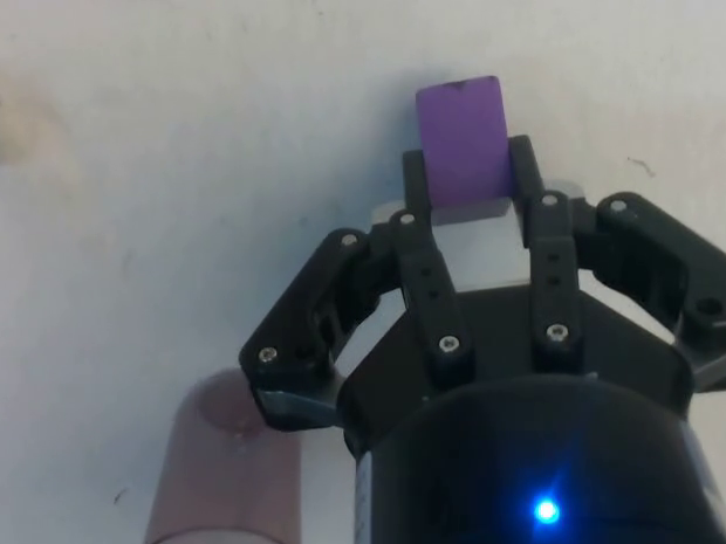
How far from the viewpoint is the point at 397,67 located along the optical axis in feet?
0.893

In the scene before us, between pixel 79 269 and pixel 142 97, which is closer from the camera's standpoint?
pixel 142 97

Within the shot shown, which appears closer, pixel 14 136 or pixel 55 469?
pixel 14 136

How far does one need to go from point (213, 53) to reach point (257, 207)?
0.221ft

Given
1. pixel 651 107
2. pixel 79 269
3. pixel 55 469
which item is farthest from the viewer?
pixel 55 469

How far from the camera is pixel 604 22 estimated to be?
26.6 cm

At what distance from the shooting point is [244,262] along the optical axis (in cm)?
32.4

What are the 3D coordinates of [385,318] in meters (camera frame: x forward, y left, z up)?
(0.352, -0.011, -0.023)

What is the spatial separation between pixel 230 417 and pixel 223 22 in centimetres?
18.7

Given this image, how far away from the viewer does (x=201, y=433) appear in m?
0.343

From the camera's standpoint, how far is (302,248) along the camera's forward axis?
1.052 feet

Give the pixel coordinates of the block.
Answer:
(461,138)

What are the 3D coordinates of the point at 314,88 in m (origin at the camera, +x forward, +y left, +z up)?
(0.276, 0.019, 0.071)

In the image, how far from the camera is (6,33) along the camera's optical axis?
25.8cm

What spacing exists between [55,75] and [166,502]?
0.177 metres

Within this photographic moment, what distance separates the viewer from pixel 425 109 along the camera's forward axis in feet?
0.741

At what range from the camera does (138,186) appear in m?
0.298

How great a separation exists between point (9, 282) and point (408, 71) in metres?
0.200
